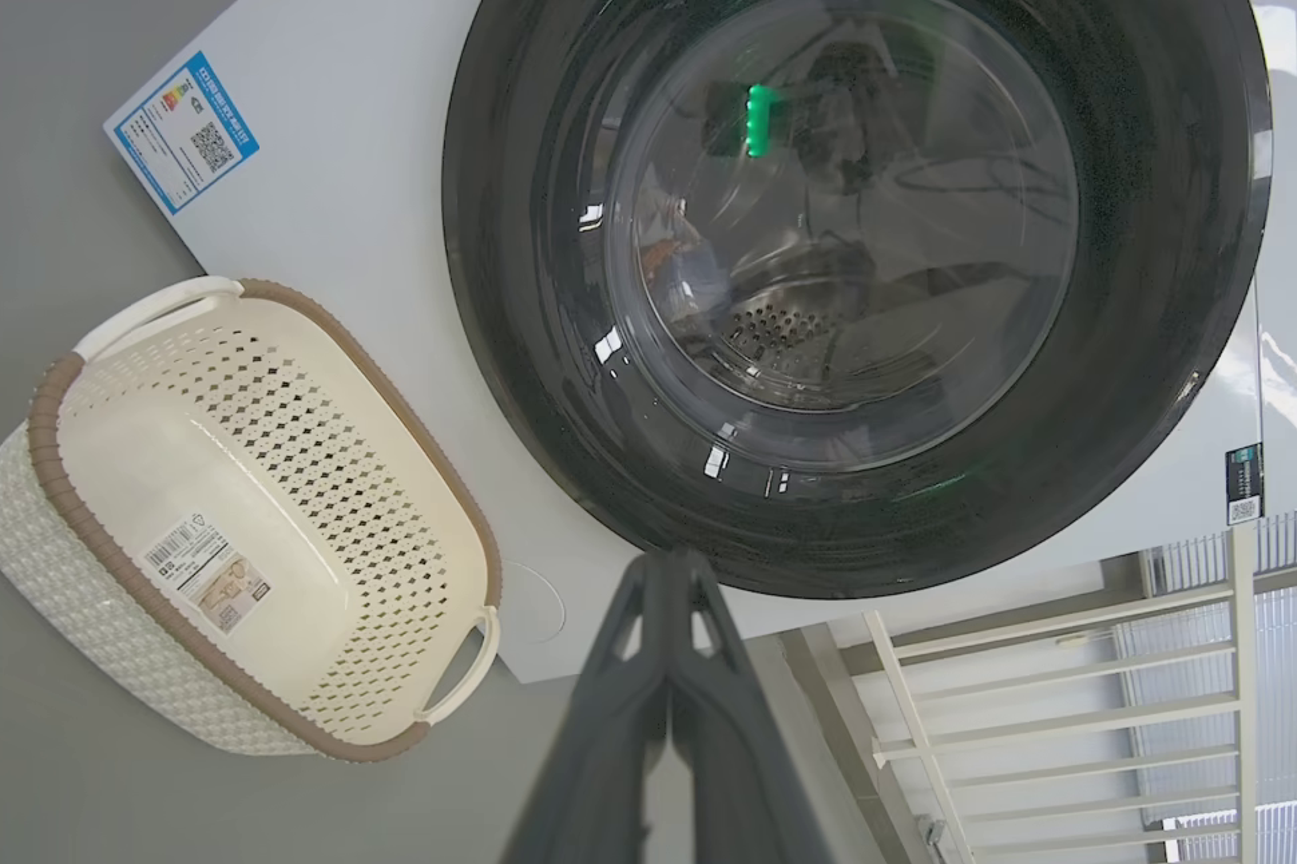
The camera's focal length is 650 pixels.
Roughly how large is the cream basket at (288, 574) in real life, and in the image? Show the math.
Actual size ≈ 28.6 cm
Edges: (78, 346), (429, 727)
Size in the image = √((429 − 78)² + (727 − 346)²) = 518 px
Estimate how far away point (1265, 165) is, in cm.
31.5
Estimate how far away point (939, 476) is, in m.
0.445
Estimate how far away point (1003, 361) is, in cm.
42.3
